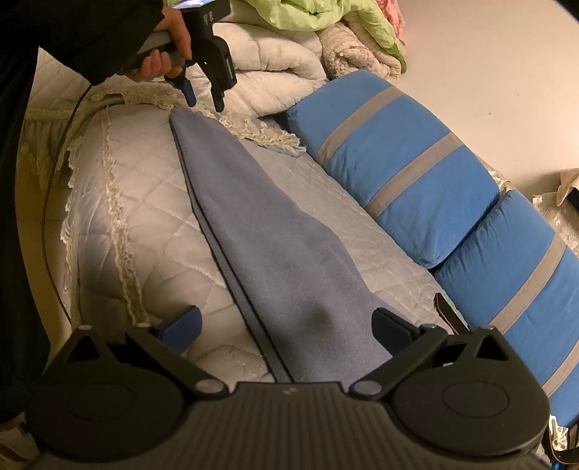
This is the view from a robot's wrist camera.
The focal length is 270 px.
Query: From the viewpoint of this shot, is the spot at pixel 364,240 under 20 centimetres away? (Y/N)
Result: N
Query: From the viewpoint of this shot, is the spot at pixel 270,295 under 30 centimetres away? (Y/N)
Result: Y
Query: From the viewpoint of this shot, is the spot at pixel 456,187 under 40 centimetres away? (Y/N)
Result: N
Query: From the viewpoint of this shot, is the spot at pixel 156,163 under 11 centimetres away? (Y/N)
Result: N
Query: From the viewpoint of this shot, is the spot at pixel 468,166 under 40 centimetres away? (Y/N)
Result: N
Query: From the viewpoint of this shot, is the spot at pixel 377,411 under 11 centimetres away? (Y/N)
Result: Y
